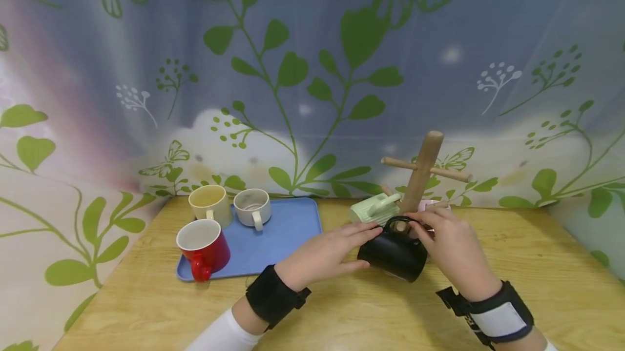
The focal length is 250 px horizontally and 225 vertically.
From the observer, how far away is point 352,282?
1.542 ft

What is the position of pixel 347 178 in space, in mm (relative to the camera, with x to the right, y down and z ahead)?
(80, 7, 560)

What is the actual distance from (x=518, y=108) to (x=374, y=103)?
0.237 m

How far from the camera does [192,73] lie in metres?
0.432

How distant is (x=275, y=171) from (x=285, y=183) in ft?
0.149

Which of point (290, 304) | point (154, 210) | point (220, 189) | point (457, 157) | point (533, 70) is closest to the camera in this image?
point (290, 304)

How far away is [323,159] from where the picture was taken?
0.528 m

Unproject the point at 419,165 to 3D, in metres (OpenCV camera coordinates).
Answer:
(0.164, -0.017, 0.378)

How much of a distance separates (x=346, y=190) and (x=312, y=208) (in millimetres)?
107

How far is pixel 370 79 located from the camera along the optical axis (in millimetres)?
392

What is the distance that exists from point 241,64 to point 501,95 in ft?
1.389

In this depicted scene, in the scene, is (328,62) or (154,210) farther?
(154,210)

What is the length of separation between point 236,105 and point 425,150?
1.110ft

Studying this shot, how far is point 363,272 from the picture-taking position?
0.486 m

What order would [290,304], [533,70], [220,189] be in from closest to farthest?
[290,304] < [533,70] < [220,189]

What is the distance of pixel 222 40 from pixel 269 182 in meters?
0.343

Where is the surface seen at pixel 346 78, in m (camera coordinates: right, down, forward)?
(0.055, -0.175, 0.398)

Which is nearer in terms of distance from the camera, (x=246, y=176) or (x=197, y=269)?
(x=197, y=269)

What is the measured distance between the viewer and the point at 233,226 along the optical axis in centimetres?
59.2

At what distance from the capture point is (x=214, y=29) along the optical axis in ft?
1.223

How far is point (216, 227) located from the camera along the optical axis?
1.541 feet

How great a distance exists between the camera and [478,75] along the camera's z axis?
37.7 centimetres
